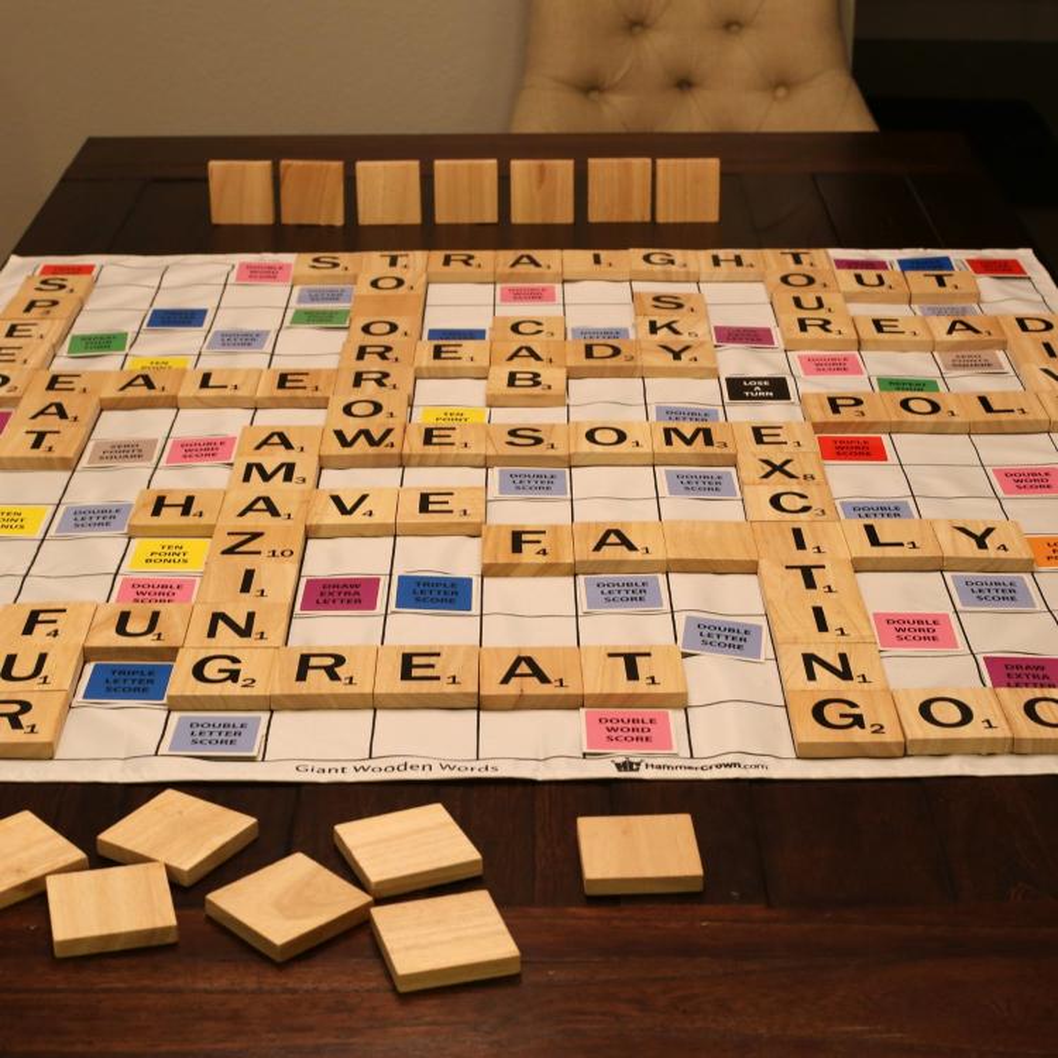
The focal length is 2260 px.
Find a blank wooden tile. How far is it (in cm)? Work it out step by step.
Position in the image: (288, 906)
Edge pixels: (206, 911), (370, 902)
Size in pixels = sqrt((370 - 206)^2 + (911 - 902)^2) = 164 px
True size ≈ 12.2 cm
Distance = focal length * true size / size in pixels = 2260 * 12.2 / 164 = 168.1 cm
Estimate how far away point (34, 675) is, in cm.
192.3
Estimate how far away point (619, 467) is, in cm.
222.9
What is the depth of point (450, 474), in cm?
221.4
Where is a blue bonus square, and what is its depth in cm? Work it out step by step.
Position in the image: (127, 682)
Edge pixels: (85, 684), (168, 679)
Size in pixels = sqrt((168 - 85)^2 + (684 - 679)^2) = 83 px
True size ≈ 7.1 cm
Distance = focal length * true size / size in pixels = 2260 * 7.1 / 83 = 193.3 cm
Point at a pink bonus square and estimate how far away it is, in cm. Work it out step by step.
Position in the image: (628, 731)
Edge pixels: (584, 730), (672, 732)
Size in pixels = sqrt((672 - 584)^2 + (732 - 730)^2) = 88 px
True size ≈ 7.2 cm
Distance = focal length * true size / size in pixels = 2260 * 7.2 / 88 = 184.9 cm
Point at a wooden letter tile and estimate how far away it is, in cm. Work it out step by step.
Position in the image: (952, 721)
Edge pixels: (897, 711), (1009, 728)
Size in pixels = sqrt((1009 - 897)^2 + (728 - 711)^2) = 113 px
True size ≈ 9.2 cm
Distance = focal length * true size / size in pixels = 2260 * 9.2 / 113 = 184.0 cm
